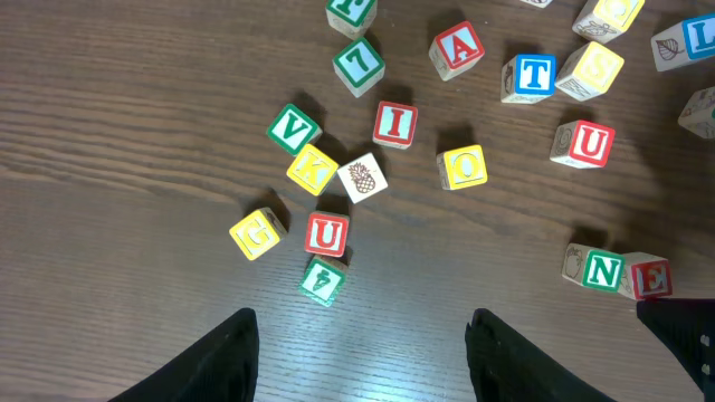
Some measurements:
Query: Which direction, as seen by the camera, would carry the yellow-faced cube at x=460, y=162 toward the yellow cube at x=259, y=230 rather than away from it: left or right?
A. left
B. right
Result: A. left
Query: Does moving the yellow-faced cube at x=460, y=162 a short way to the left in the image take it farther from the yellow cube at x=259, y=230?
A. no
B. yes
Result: A. no
